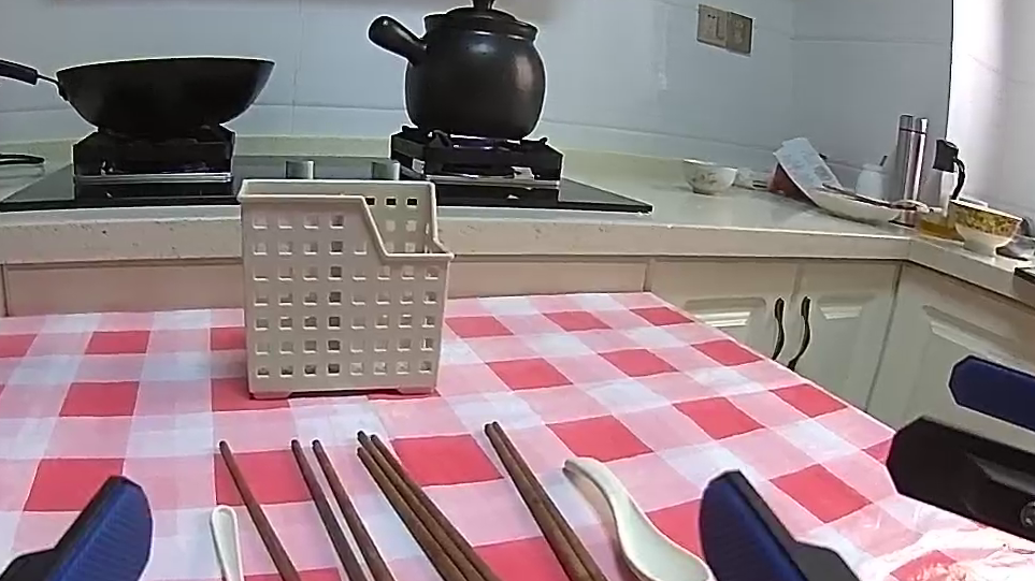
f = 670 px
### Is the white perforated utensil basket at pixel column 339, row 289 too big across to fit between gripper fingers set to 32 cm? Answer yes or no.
No

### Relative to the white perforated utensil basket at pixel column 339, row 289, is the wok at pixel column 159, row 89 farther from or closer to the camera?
Farther

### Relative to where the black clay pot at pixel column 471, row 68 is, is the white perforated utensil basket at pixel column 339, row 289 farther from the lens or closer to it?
Closer

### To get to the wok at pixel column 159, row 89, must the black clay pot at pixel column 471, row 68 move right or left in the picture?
Left

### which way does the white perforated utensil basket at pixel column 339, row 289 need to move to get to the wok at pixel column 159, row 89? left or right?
Left

